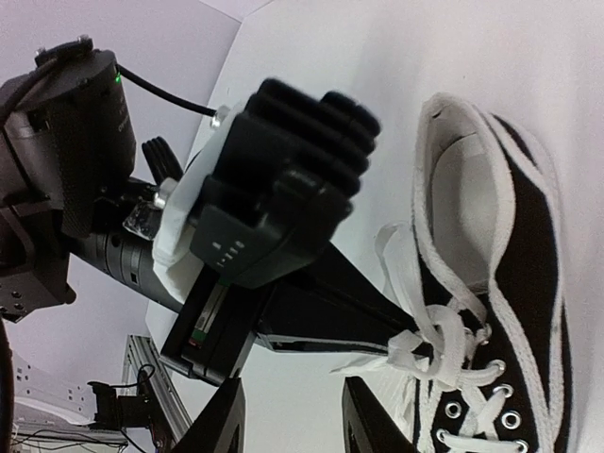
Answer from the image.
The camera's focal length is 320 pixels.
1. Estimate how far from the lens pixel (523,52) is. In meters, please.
Looks like 0.164m.
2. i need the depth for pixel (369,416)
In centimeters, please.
It's 6.9cm away.
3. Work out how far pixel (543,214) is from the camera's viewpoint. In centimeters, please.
That's 10.6cm.
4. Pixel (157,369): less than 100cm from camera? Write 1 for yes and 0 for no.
1
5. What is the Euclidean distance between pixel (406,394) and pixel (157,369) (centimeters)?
Approximately 51.7cm.
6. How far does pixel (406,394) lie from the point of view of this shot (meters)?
0.186m.
